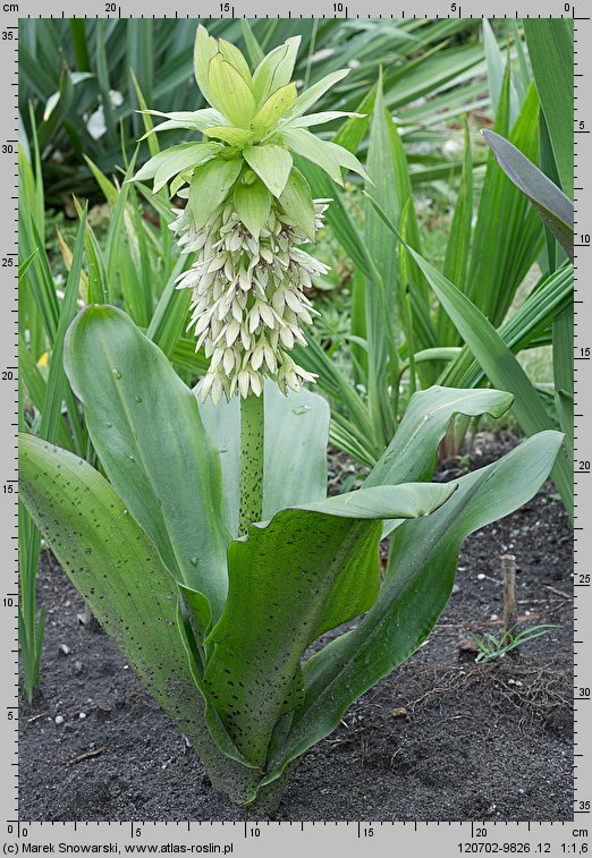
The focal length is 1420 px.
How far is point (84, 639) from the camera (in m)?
0.82
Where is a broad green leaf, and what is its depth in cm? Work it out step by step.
Position in the image: (121, 589)
Opposite edges: (23, 433), (240, 790)
Size in the image = √((240 - 23)² + (790 - 433)²) = 418 px
Real size ≈ 18.6 cm
Distance = focal length · real size / size in the image = 1420 · 18.6 / 418 = 63.2 cm
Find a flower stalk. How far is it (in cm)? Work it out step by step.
Position in the image: (251, 461)
Opposite edges: (243, 535), (253, 394)
Size in the image = √((253 - 243)² + (535 - 394)²) = 141 px
Real size ≈ 6.1 cm
Distance = focal length · real size / size in the image = 1420 · 6.1 / 141 = 61.4 cm
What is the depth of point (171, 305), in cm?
76.8
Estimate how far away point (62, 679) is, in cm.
78.2
